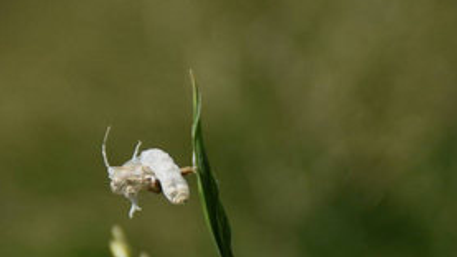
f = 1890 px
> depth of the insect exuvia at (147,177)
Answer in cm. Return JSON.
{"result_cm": 27.5}
